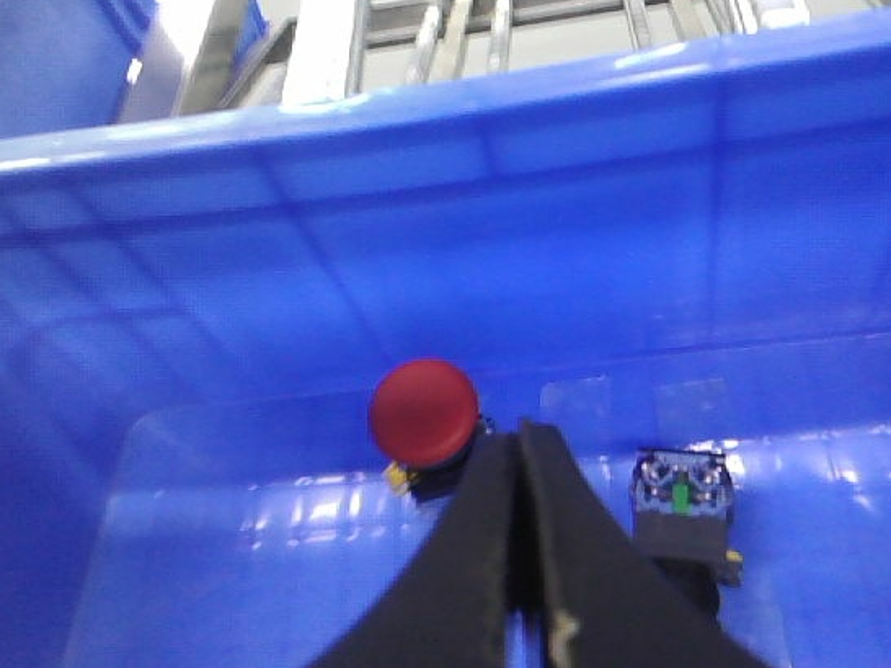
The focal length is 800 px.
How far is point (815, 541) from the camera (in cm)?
28.8
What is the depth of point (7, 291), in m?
0.29
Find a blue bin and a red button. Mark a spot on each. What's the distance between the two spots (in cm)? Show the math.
Blue bin: pixel (743, 240), depth ≈ 27.4 cm
Red button: pixel (423, 415), depth ≈ 26.3 cm
Gap across the image ≈ 12.3 cm
Depth gap = 27.4 - 26.3 = 1.1 cm
Straight-line distance = √(gap across the image² + depth gap²) = √(12.3² + 1.1²) = 12.3 cm
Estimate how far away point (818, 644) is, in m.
0.27
